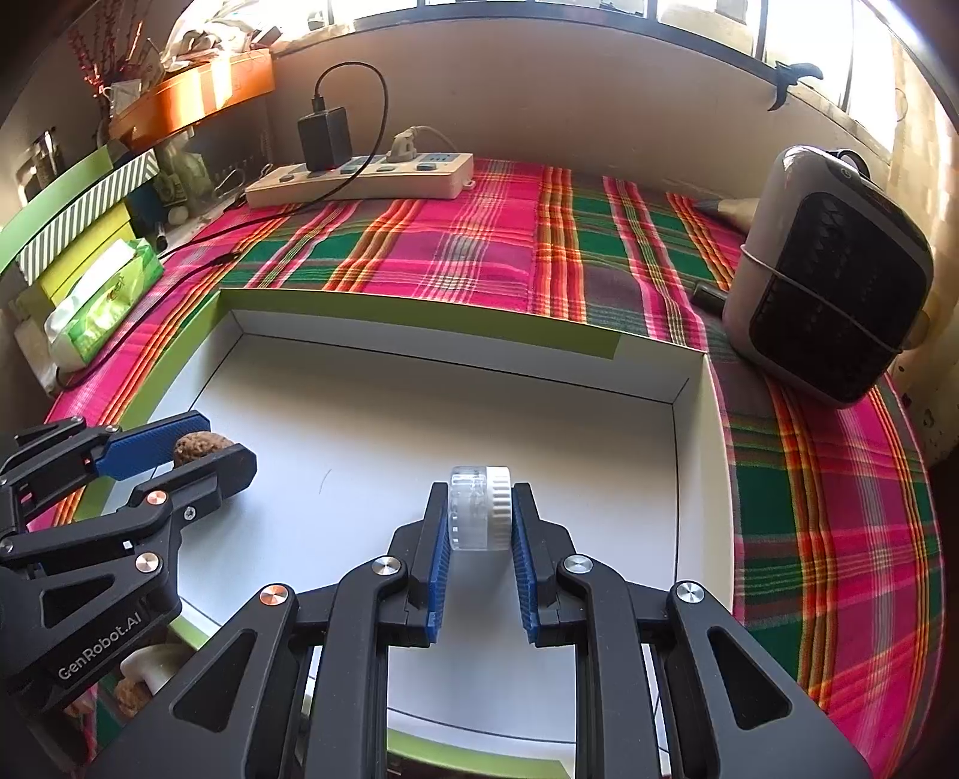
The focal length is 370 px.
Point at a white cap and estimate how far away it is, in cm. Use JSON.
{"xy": [480, 507], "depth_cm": 10.5}
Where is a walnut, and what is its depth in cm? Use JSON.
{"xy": [201, 447], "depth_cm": 11.2}
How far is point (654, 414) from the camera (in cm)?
14.9
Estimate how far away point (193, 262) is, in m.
0.260
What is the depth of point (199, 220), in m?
0.338
